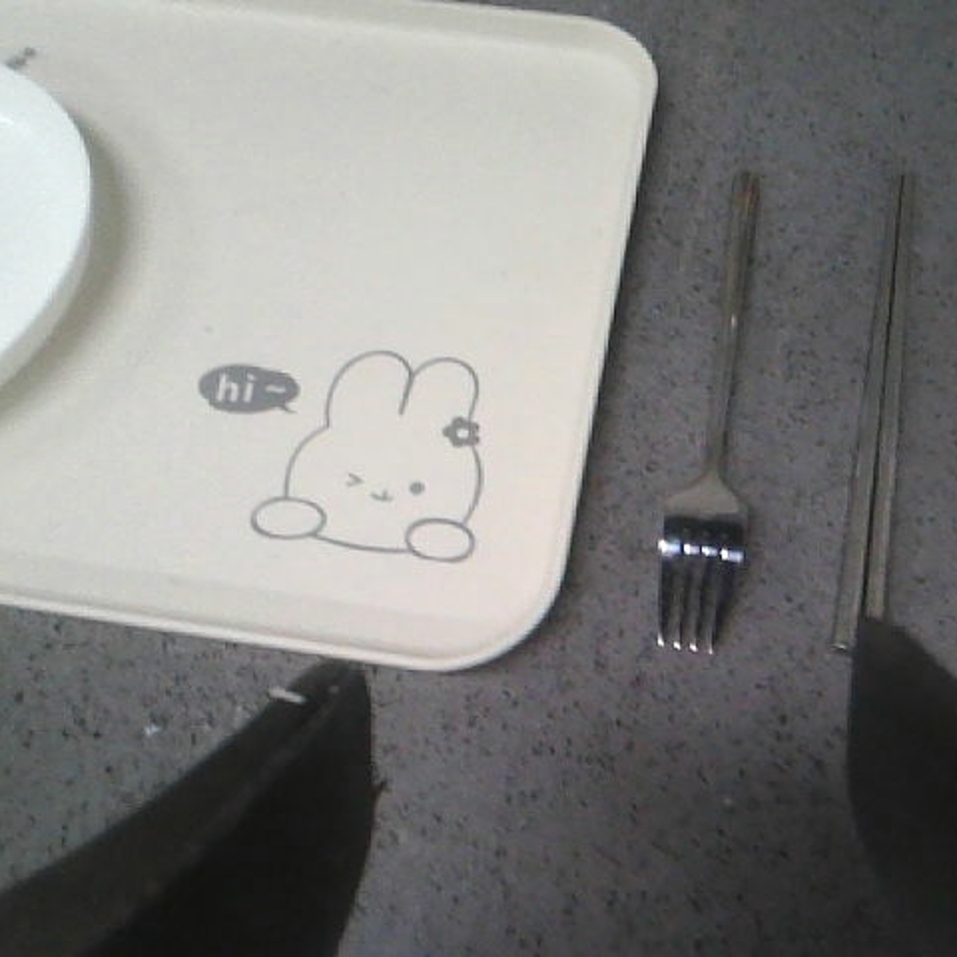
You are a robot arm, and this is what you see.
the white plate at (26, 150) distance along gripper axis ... 27.1cm
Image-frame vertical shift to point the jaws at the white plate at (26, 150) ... up
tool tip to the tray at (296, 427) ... 22.2cm
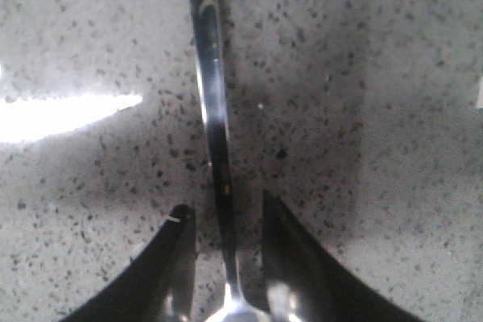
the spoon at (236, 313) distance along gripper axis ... 1.0cm
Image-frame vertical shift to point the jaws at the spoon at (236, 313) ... down
